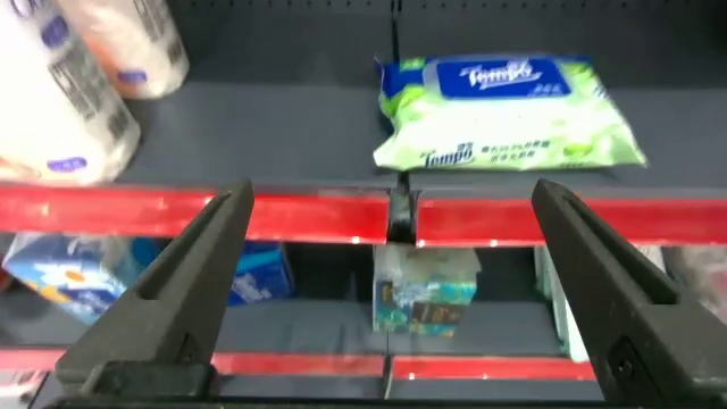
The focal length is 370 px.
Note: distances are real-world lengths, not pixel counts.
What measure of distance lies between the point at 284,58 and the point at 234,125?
11.7 cm

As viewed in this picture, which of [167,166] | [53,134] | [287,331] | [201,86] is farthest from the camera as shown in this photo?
[287,331]

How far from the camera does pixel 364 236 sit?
29.7cm

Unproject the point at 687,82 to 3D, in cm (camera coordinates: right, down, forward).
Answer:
(32.9, -12.5, 38.0)

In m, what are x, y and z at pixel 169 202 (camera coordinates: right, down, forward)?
(-0.153, -0.001, 0.293)

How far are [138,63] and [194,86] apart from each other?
2.07 inches

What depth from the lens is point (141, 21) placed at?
1.054 feet

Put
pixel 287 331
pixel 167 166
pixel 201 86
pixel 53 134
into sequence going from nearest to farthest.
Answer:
pixel 53 134
pixel 167 166
pixel 201 86
pixel 287 331

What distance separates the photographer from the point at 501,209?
0.287 meters

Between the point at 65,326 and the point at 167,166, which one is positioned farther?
the point at 65,326

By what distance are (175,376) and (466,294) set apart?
48.3 cm

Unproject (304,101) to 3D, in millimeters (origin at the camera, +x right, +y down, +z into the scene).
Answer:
(-58, -100, 362)

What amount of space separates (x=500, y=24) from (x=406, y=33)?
0.118 metres

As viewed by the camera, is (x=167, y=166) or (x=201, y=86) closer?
(x=167, y=166)

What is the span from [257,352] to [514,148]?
53.8cm

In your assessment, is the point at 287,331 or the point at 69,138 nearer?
the point at 69,138

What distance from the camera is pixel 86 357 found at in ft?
0.210

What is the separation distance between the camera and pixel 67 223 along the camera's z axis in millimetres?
297

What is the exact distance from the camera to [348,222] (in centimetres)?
29.3

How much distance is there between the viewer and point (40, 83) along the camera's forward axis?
0.225 m

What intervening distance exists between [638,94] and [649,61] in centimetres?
6.7

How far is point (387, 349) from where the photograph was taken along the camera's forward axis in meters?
0.634

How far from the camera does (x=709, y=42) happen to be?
0.421m
